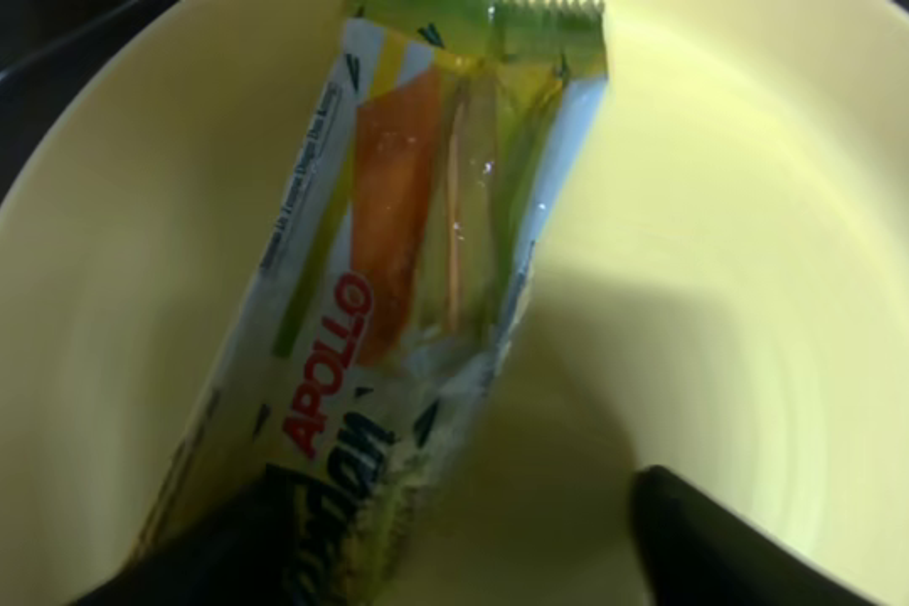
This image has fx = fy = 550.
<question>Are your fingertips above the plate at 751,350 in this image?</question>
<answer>No</answer>
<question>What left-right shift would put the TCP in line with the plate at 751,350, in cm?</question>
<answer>Right by 5.6 cm</answer>
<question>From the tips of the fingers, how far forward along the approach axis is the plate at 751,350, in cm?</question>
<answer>1.7 cm</answer>
